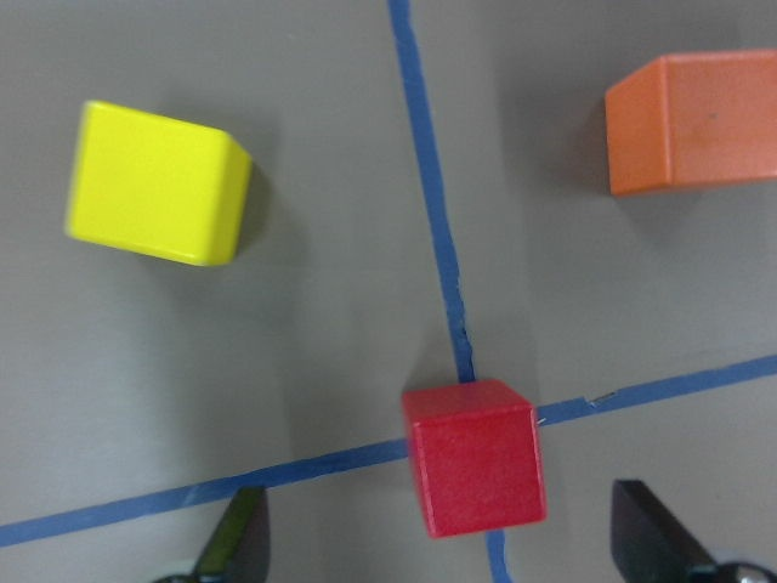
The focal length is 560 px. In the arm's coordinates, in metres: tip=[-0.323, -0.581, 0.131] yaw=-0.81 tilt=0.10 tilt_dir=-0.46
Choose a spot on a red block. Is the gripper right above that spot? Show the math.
Red block: at (475, 458)
Going straight down, the gripper lands at: (402, 413)
Error right in the picture ≈ 0.027 m
Error up in the picture ≈ -0.015 m
Picture right, in the arm's axes = (cos(yaw), sin(yaw)) = (cos(-0.81), sin(-0.81)) = (0.689, -0.724)
Picture up, in the arm's axes = (-sin(yaw), cos(yaw)) = (0.724, 0.689)
Move = error right × picture right + error up × picture up = 0.027 × (0.689, -0.724) + (-0.015) × (0.724, 0.689) = (0.008, -0.030) m
New position = tip + move = (-0.323, -0.581) + (0.008, -0.030) = (-0.315, -0.611) m
Length of the move = √(0.008² + (-0.030)²) = 0.031 m
Lined up (within 0.02 m)? 0.031 ≥ 0.02, so no
